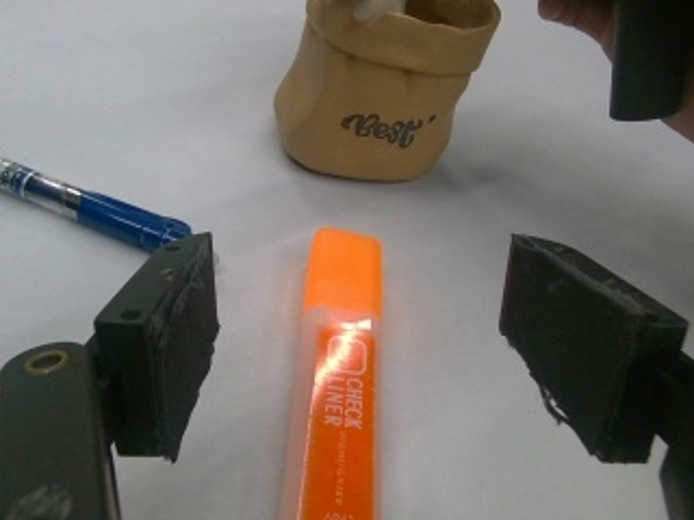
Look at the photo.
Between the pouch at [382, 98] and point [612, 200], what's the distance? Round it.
16 cm.

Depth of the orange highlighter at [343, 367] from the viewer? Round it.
14 cm.

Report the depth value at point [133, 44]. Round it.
26 cm.

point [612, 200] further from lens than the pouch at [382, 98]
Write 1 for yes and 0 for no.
1

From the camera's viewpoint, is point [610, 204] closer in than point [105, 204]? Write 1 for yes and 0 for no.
0

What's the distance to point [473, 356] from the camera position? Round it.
17 cm.

